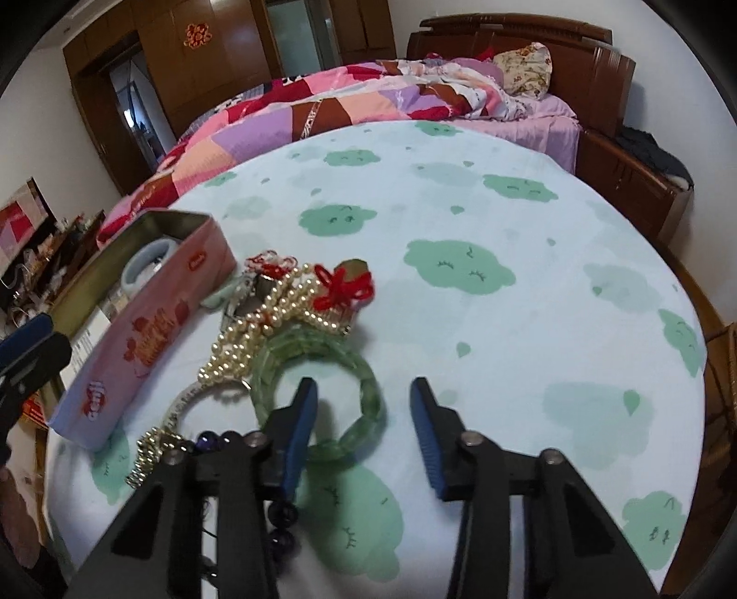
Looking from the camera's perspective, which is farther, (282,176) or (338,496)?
(282,176)

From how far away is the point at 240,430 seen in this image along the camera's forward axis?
127 mm

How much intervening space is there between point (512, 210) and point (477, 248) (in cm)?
6.1

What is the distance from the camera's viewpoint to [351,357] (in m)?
0.13

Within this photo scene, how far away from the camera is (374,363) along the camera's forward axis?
0.454ft

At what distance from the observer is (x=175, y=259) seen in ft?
0.52

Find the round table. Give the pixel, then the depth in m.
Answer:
(507, 208), 0.193 m

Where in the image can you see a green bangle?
(369, 396)

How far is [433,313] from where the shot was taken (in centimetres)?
15.0

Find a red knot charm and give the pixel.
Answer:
[343,286]

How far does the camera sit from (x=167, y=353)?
6.49 inches

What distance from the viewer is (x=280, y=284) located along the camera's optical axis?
6.36 inches

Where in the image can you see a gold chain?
(148, 456)

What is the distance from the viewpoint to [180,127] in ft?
6.85

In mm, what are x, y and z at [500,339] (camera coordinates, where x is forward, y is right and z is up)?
(132, 72, -13)

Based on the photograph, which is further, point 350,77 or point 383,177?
point 350,77

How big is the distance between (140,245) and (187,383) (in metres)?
0.21

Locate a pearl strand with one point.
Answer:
(258, 332)

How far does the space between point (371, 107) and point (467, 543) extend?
99.2cm

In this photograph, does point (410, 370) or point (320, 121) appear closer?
point (410, 370)

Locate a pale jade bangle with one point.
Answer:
(150,263)

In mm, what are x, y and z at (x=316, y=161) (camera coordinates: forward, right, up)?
(299, -52, 183)

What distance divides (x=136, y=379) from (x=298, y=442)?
0.15 meters
